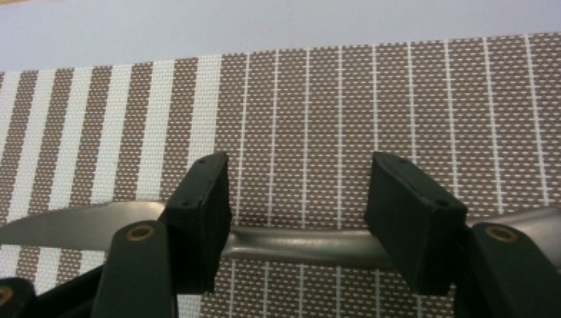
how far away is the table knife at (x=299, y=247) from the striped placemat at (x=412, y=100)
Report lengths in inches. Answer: Roughly 2.7 inches
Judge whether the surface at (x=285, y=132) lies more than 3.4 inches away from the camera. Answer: Yep
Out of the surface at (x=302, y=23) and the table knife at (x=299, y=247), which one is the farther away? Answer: The surface at (x=302, y=23)
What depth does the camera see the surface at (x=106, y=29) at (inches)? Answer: Roughly 6.1 inches
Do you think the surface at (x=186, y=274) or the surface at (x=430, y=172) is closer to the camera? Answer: The surface at (x=186, y=274)
